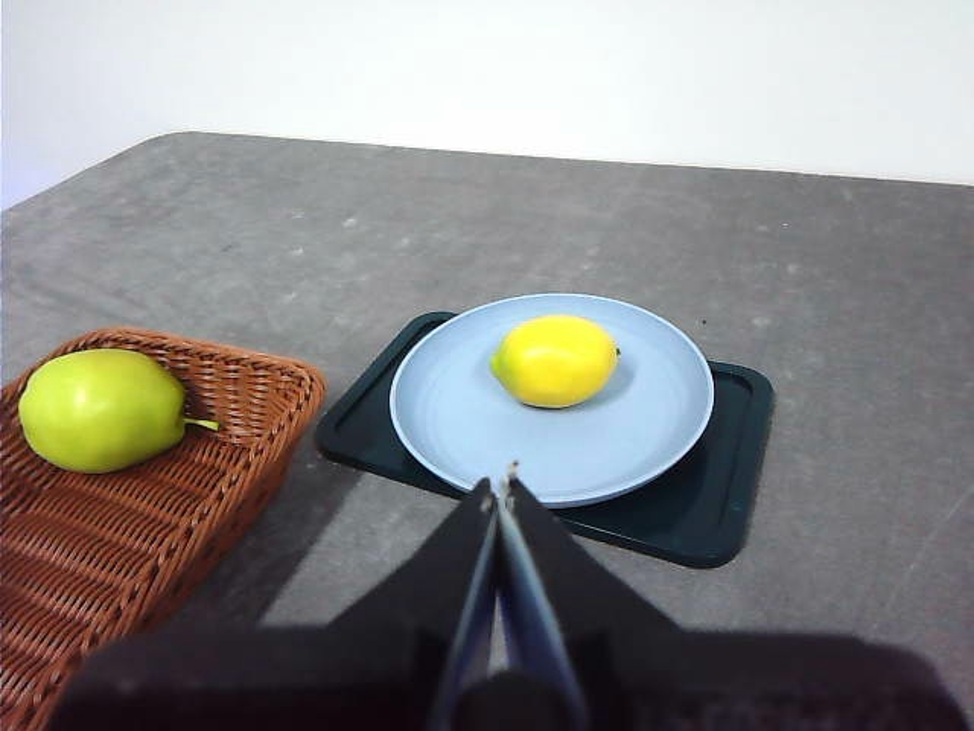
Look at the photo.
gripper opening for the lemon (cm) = 6.5
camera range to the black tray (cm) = 36.7
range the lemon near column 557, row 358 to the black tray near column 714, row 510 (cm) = 12.0
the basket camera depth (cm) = 40.8
